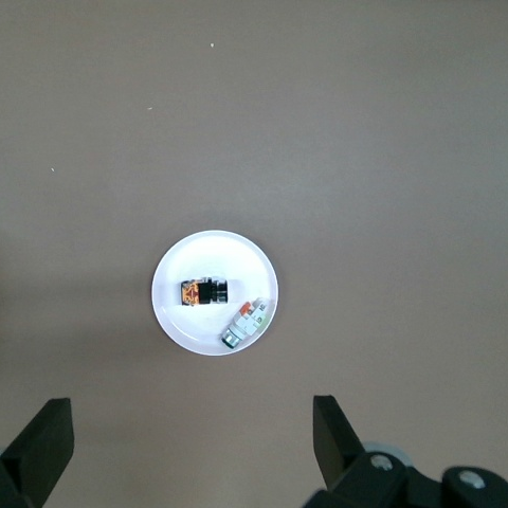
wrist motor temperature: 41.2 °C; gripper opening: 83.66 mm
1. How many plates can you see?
One
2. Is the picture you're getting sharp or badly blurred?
Fairly sharp
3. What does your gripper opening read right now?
83.66 mm
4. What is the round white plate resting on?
The plate is on a plain grey-brown surface.
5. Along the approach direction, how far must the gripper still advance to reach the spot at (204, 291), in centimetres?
41.7 cm
